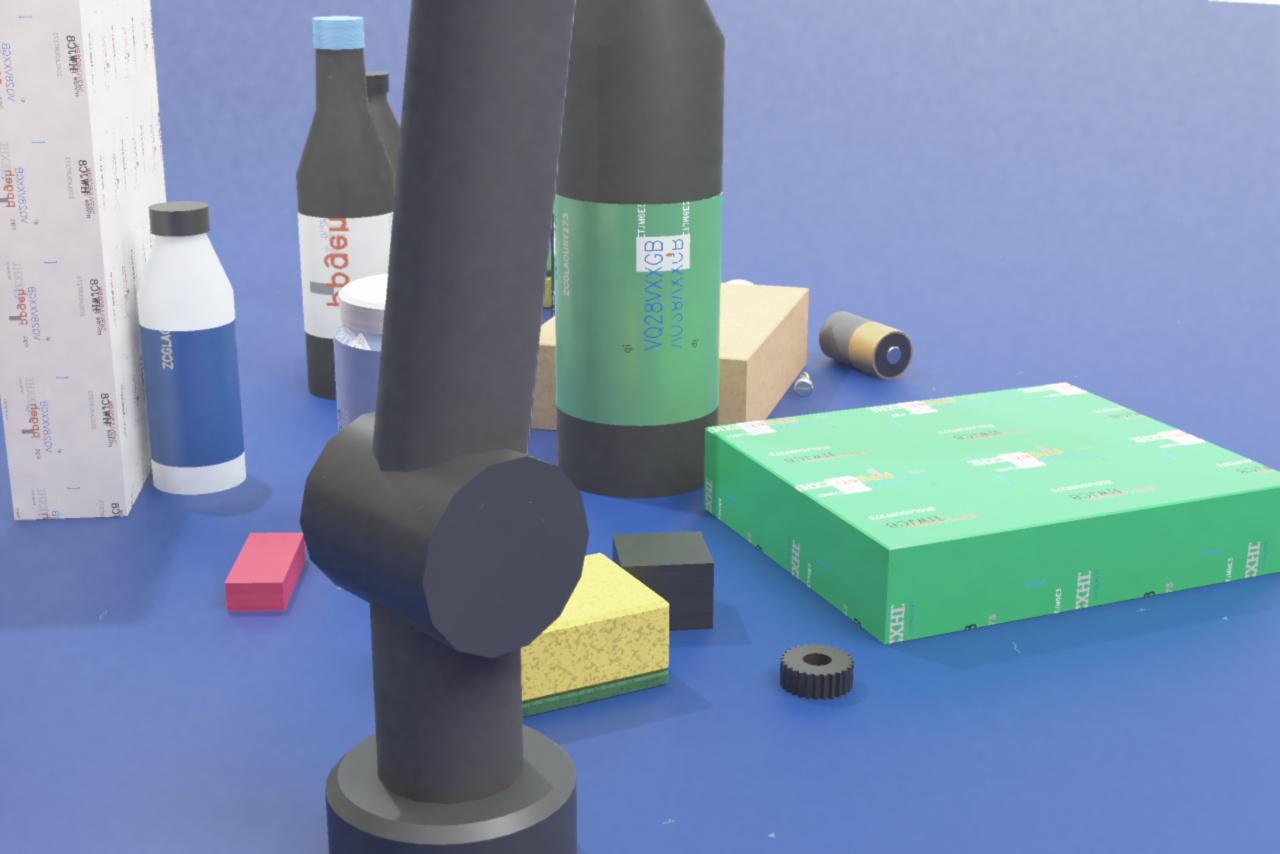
Pick the farther one: the bottle at (339, 193) or the block at (672, 573).
the bottle
How far does the box at (990, 507) lie from the point of view of this shot? Use cm.
around 74.7 cm
depth of the gear at (816, 672)
Use cm.
around 66.4 cm
please estimate depth for the spot at pixel (1214, 80)
Use cm.
around 295.4 cm
What depth would a depth sensor at the camera report for the spot at pixel (391, 105)? Use cm.
around 256.2 cm
What is the distance between the camera and the spot at pixel (1092, 539)? Use cm.
around 74.1 cm
